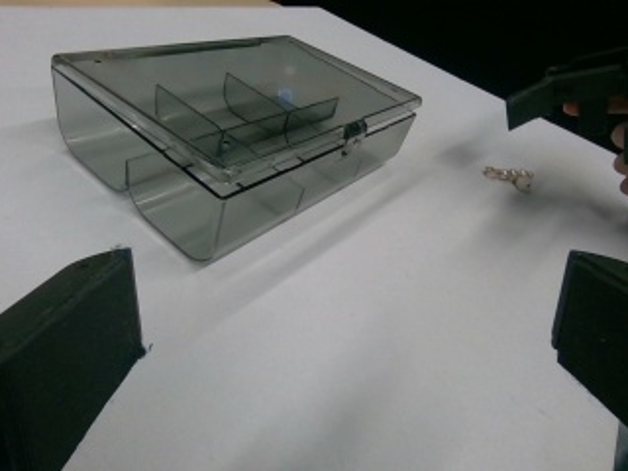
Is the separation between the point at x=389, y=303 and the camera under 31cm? yes
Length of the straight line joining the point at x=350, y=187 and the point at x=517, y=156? Straight line: 0.216m.
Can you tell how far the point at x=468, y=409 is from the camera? Somewhere near 0.183m.
